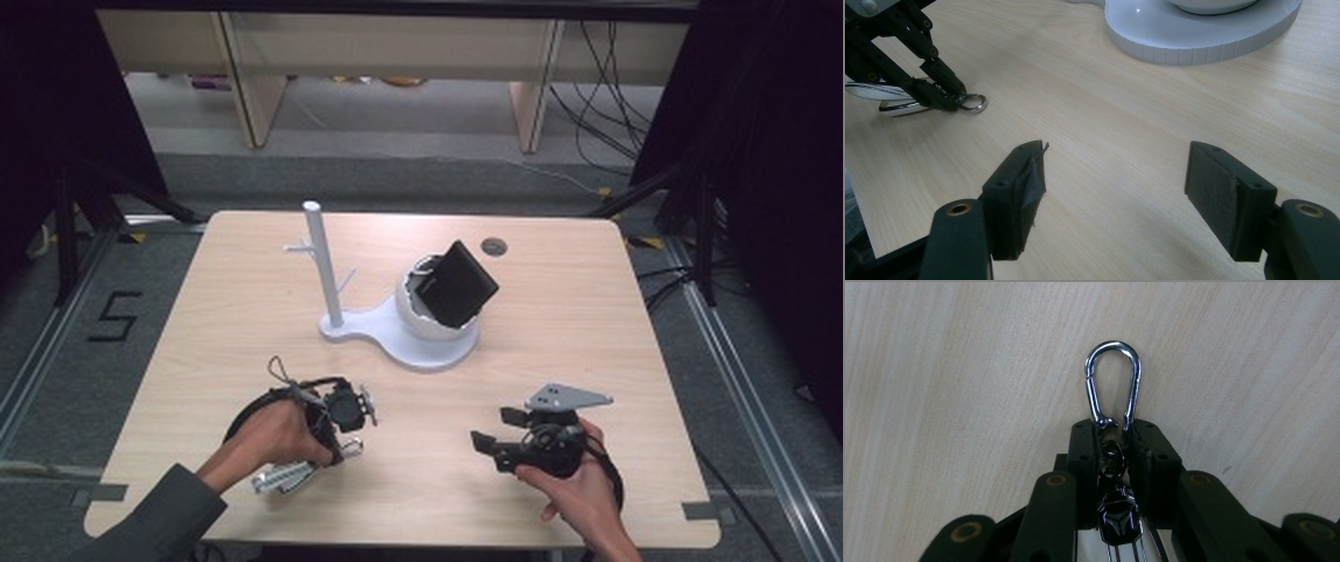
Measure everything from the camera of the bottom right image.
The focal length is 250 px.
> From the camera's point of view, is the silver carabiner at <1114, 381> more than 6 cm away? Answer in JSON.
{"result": true}
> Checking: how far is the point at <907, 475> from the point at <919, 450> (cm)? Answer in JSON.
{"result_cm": 1.5}
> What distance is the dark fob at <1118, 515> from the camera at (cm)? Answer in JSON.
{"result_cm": 8.7}
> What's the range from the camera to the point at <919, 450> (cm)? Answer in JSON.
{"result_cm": 11.5}
